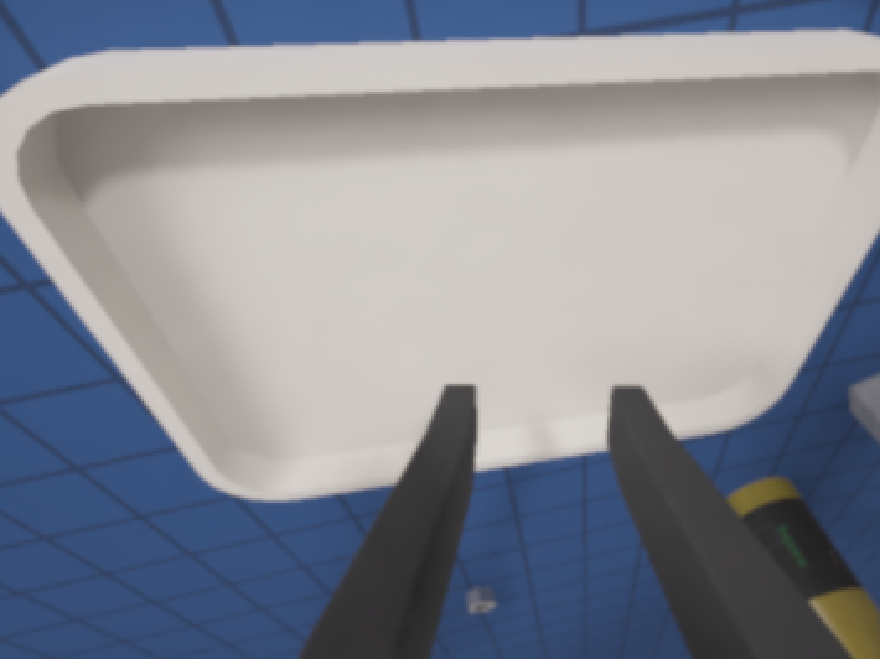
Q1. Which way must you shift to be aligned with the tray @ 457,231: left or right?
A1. left

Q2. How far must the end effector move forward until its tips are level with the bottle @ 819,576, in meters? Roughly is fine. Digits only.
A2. 0.08

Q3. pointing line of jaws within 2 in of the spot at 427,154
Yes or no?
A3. no

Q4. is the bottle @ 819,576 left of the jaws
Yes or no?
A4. no

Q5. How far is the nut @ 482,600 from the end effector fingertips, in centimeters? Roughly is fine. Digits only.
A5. 28

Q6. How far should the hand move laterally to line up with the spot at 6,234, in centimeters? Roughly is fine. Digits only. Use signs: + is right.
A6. -15

